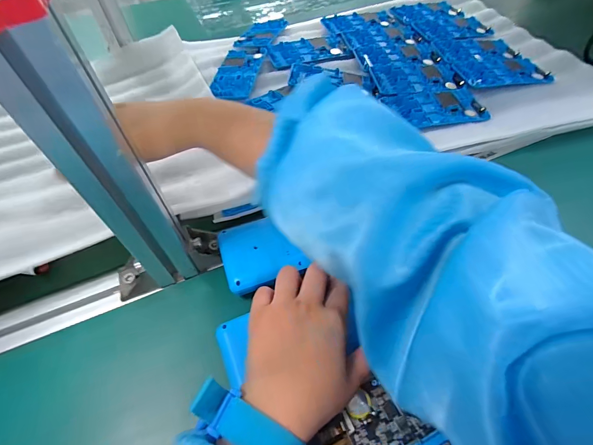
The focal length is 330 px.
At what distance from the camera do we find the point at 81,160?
194 millimetres

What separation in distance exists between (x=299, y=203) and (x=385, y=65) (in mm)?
396

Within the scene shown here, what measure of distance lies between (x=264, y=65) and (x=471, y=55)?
0.331 meters

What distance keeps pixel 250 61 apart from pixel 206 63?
84mm

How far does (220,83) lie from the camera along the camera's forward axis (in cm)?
47.9

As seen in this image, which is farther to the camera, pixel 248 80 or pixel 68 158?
pixel 248 80

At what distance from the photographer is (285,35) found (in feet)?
1.907

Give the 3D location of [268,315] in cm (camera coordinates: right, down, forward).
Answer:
(-2.1, 6.8, 24.3)

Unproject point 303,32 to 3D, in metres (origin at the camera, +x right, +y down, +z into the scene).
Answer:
(0.013, -0.349, 0.581)

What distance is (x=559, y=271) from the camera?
144 millimetres

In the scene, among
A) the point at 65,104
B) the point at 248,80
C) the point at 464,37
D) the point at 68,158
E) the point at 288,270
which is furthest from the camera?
the point at 464,37

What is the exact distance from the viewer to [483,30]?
0.564 meters

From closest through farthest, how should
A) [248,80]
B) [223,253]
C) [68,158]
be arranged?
[68,158]
[223,253]
[248,80]

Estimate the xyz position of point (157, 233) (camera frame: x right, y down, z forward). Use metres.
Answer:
(-0.118, 0.009, 0.274)

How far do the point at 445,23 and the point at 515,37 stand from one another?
118mm

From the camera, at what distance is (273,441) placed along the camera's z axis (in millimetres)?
189

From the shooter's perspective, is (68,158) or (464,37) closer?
(68,158)

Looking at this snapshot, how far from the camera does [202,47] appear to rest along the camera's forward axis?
0.567m

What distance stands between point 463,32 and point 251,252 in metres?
0.549

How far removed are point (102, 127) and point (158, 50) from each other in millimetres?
446

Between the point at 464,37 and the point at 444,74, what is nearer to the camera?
the point at 444,74

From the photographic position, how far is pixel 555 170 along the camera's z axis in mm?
634

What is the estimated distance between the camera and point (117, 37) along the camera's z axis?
1.692 ft
